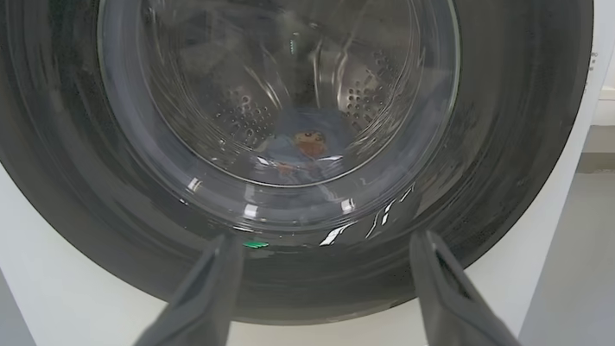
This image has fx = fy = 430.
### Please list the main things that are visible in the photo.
Front-loading washing machine, gripper fingers, items inside the drum

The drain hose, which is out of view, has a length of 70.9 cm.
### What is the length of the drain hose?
The drain hose is 70.9 cm long.

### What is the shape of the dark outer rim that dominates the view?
Circular

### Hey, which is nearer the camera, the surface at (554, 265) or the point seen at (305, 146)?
point seen at (305, 146)

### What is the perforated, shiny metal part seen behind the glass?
A washing machine drum

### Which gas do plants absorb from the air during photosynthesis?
Carbon dioxide

